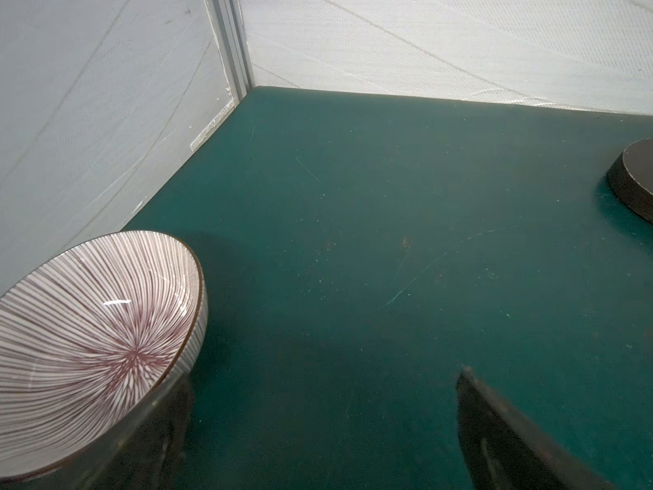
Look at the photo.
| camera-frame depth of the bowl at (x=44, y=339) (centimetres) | 16.2 |
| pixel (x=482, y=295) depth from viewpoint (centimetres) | 19.6 |
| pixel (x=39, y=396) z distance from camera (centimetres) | 14.9 |
